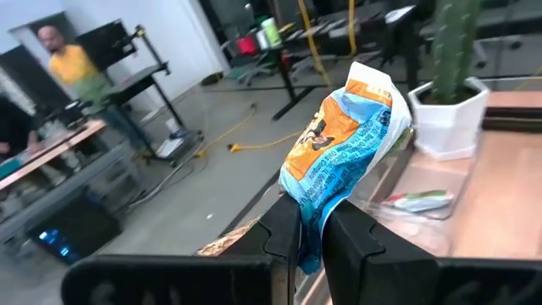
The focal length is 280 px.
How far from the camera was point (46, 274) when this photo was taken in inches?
90.62

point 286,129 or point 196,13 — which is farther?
point 196,13

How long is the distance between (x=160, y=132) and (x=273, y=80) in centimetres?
200.2

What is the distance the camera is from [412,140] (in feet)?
2.239

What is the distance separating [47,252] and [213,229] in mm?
1364

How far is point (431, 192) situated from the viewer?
543mm

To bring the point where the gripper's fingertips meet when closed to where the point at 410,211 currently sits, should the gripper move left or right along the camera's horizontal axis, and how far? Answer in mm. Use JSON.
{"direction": "right", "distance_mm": 261}

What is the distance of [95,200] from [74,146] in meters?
0.643

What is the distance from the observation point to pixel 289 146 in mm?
2756

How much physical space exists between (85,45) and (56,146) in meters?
1.205

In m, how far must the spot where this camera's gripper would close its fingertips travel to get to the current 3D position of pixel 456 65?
0.575

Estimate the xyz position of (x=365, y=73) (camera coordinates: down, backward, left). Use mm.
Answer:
(-29, -95, -32)

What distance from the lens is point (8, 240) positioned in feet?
7.211

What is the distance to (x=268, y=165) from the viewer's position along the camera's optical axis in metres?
2.618

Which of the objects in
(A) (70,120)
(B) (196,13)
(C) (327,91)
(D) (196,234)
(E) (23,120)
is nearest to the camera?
(D) (196,234)

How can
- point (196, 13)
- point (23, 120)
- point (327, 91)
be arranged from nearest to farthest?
point (23, 120)
point (327, 91)
point (196, 13)

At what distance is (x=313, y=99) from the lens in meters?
3.441

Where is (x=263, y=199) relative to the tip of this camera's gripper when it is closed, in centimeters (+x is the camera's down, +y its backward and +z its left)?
(34.0, -211.8, 8.9)

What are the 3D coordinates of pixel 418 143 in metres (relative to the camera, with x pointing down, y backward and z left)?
(-0.029, -0.667, -0.356)

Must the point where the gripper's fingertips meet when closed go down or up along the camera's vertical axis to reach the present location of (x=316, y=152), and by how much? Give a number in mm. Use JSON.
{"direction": "up", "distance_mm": 20}

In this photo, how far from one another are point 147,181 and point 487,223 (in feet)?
10.853

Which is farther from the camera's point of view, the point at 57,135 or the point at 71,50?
the point at 71,50

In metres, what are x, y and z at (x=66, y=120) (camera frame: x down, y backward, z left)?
(-0.340, -2.673, 2.042)

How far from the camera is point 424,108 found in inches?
22.86

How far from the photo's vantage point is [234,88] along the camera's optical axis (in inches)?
200.35

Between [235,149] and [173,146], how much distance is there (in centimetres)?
93.5
